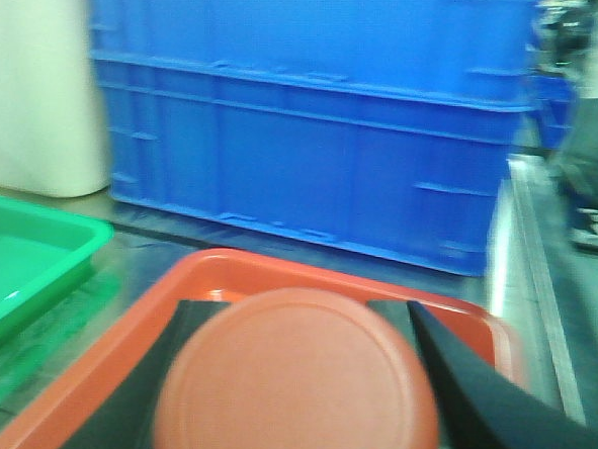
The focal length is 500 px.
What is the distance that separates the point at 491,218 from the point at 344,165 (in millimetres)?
140

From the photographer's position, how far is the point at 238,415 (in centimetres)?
7.3

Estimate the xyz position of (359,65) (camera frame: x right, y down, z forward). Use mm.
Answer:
(52, -137, 424)

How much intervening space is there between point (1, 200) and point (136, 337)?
0.255 meters

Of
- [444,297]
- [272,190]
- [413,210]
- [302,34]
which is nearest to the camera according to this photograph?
[444,297]

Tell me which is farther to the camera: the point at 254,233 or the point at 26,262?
the point at 254,233

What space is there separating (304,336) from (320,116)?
15.13 inches

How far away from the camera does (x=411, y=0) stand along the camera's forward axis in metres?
0.390

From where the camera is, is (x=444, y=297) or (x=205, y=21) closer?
(x=444, y=297)

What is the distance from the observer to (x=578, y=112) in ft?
1.922

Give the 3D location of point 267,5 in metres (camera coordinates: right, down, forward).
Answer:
(-0.027, -0.190, 0.427)

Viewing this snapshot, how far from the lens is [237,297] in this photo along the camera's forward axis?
0.425 m

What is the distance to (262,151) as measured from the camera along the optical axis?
486 millimetres

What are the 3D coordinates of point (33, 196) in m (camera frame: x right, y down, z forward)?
(-0.300, -0.032, 0.569)

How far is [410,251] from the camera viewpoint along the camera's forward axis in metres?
0.479

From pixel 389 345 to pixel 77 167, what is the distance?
546 mm

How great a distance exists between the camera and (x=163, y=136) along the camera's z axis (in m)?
0.514

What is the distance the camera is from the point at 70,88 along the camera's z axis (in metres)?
0.512

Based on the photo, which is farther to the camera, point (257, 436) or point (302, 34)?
point (302, 34)

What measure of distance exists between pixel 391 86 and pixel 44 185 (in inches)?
15.59

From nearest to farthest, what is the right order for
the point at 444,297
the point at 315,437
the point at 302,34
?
1. the point at 315,437
2. the point at 444,297
3. the point at 302,34

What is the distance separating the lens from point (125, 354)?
0.335 meters
